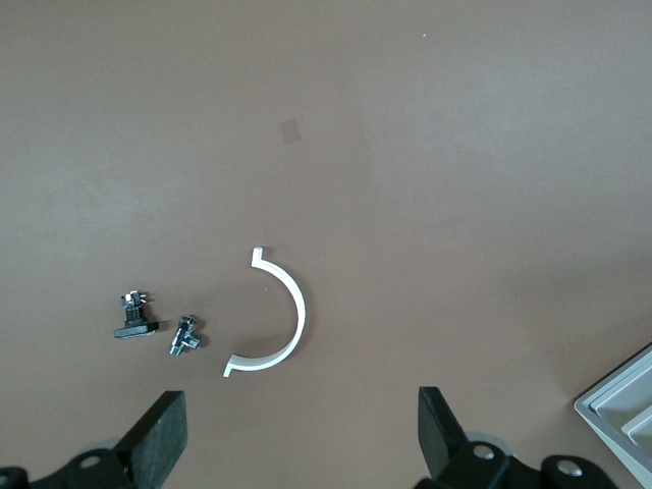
Depth of pixel x=132, y=403 from the viewer? In cm, please. Leave out the unit.
Answer:
59.8
Say whether pixel x=596, y=262 is located less than 100 cm from the camera that shot this.
Answer:
yes
What distance is there between pixel x=288, y=109 and pixel x=420, y=355? In cm, please. Leave out the unit.
Answer:
39.1
